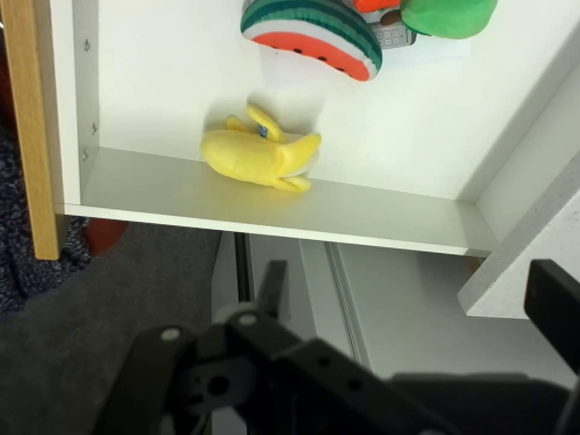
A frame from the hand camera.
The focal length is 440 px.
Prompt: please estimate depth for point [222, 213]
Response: Roughly 444 mm.

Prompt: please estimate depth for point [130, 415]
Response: Roughly 86 mm.

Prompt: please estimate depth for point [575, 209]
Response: Roughly 379 mm.

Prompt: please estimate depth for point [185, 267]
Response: Roughly 1397 mm.

